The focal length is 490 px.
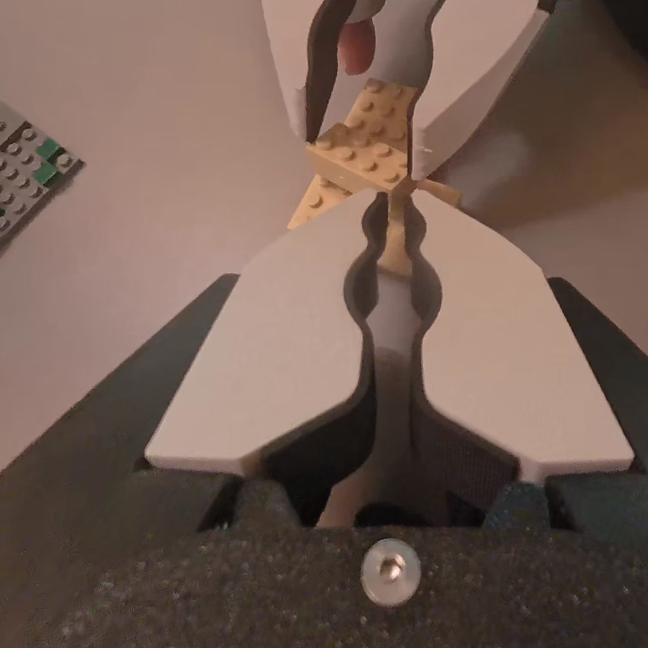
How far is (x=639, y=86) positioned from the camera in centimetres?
14.9

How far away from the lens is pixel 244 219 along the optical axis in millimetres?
183

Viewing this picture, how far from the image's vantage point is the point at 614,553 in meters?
0.052

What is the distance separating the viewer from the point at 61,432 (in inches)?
2.97

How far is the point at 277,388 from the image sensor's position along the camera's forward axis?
0.077 m

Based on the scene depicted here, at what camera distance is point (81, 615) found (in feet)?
0.183

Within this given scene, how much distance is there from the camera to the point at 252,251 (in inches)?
7.06

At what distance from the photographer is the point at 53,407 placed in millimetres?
187

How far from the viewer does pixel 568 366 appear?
7.4 centimetres

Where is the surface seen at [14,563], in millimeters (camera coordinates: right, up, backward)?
(-31, -23, -64)
